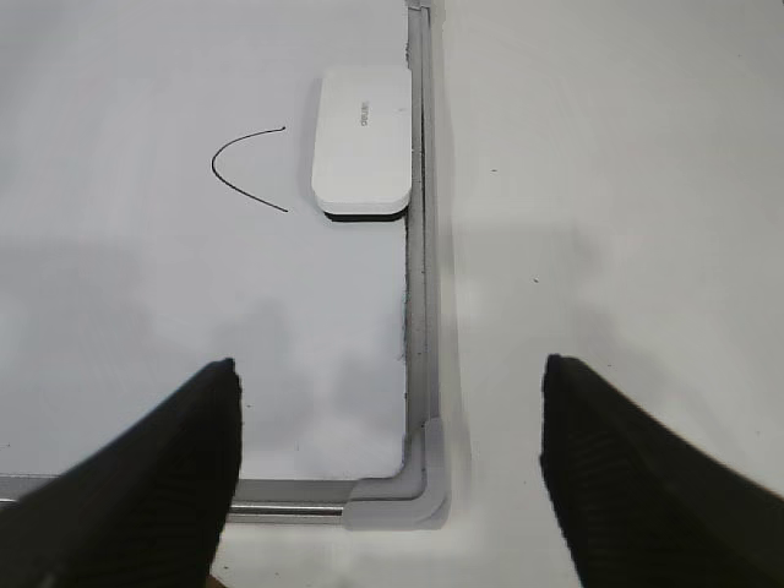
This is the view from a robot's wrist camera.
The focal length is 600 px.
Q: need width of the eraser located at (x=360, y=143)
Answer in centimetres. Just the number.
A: 6.4
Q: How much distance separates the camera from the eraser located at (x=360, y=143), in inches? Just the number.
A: 15.1
